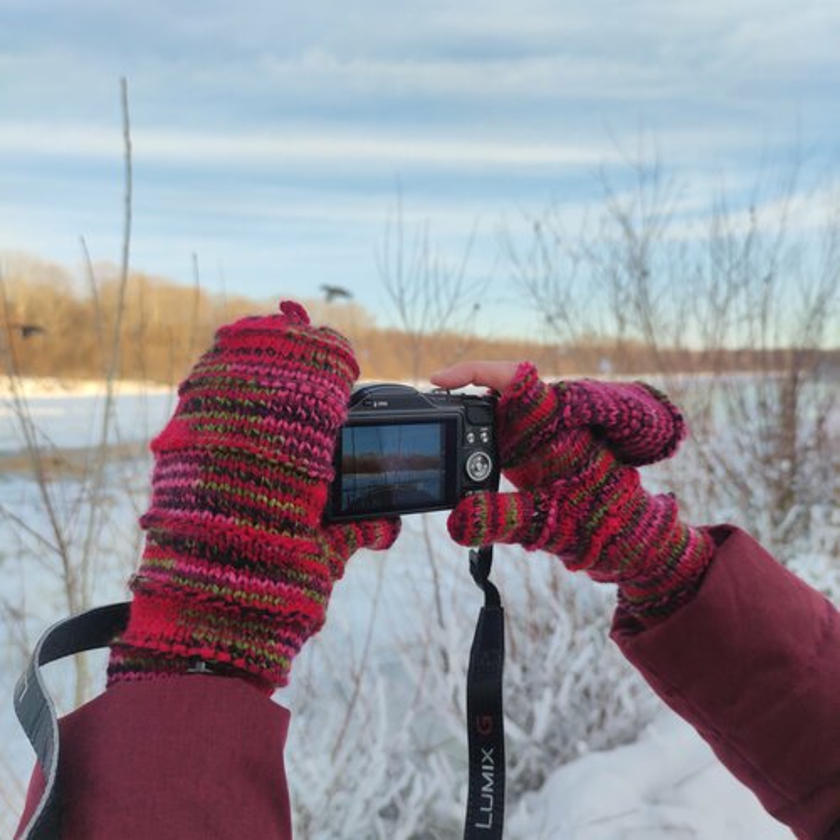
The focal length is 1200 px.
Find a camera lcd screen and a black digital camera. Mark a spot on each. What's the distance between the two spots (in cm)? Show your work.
Camera lcd screen: at (393, 467), depth ≈ 62.5 cm
Black digital camera: at (412, 452), depth ≈ 63.8 cm
Difference in the image plane ≈ 1.2 cm
Depth difference = 63.8 - 62.5 = 1.3 cm
Distance = √(difference in the image plane² + depth difference²) = √(1.2² + 1.3²) = 1.8 cm
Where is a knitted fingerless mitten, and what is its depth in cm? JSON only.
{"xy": [246, 508], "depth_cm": 55.1}
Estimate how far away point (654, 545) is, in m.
0.623
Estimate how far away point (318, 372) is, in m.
0.581
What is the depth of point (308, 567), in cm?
56.2
